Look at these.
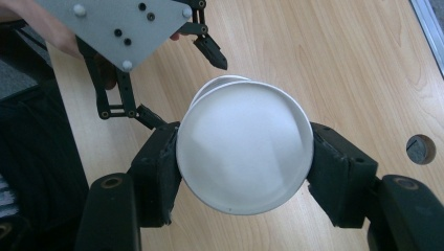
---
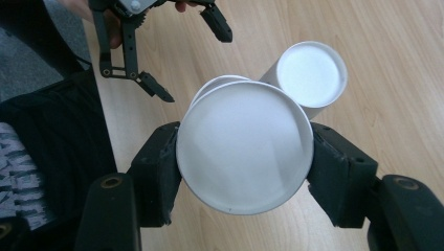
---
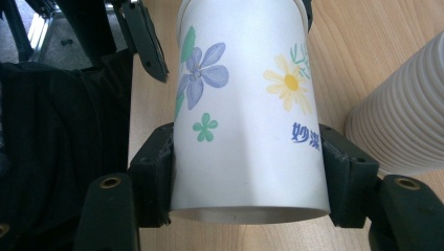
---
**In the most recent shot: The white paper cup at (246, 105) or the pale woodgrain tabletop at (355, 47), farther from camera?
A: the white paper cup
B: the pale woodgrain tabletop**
B: the pale woodgrain tabletop

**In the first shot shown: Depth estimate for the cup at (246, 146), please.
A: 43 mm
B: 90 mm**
B: 90 mm

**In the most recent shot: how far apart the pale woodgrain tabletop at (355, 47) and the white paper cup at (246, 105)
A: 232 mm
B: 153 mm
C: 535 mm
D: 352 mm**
A: 232 mm

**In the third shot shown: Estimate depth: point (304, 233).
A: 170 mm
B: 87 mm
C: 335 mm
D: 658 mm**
A: 170 mm

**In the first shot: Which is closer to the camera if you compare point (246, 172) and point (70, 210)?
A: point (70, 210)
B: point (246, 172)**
B: point (246, 172)

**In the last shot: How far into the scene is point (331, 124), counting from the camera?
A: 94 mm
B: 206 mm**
B: 206 mm

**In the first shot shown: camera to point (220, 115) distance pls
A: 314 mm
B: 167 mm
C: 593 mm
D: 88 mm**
D: 88 mm

